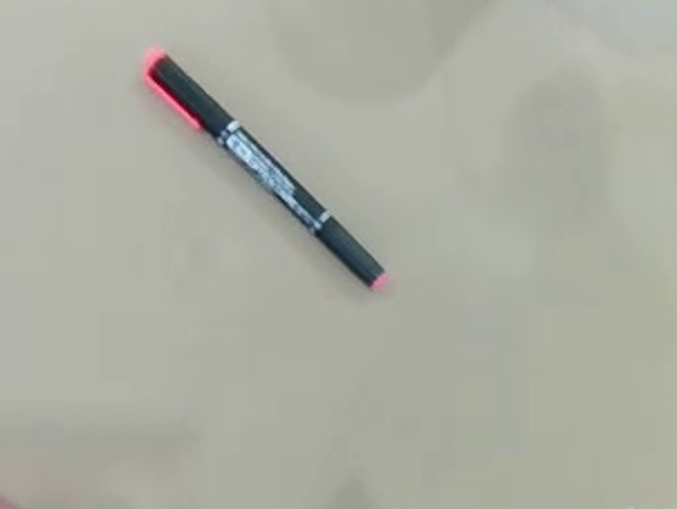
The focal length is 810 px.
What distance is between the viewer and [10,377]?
293mm

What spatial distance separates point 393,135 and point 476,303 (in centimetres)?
8.2

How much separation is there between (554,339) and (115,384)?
18.6cm

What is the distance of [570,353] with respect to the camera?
34.7 cm

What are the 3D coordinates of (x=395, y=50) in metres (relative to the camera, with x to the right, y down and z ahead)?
(0.026, -0.094, 0.367)

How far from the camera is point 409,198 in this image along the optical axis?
34.8cm

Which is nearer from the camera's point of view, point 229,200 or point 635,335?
point 229,200

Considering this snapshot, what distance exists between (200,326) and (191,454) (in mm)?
50

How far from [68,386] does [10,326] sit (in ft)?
0.109

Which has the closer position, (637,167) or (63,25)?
(63,25)

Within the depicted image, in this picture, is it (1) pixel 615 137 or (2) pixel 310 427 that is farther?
(1) pixel 615 137

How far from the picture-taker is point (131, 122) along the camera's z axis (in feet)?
1.084

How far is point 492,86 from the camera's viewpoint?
0.374 meters

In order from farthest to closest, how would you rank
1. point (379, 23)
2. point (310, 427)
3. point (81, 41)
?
point (379, 23), point (81, 41), point (310, 427)

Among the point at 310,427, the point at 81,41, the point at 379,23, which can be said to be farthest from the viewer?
the point at 379,23

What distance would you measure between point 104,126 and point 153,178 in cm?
3.1

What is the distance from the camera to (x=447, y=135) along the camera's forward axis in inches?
14.22

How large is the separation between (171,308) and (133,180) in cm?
5.5

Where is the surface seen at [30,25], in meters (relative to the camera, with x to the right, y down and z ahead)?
(-0.135, -0.102, 0.332)

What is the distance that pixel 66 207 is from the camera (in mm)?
315

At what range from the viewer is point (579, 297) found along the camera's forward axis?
35.5 centimetres

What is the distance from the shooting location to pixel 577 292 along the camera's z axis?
1.165 ft

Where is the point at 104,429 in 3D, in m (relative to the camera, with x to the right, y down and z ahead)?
(-0.090, 0.065, 0.296)
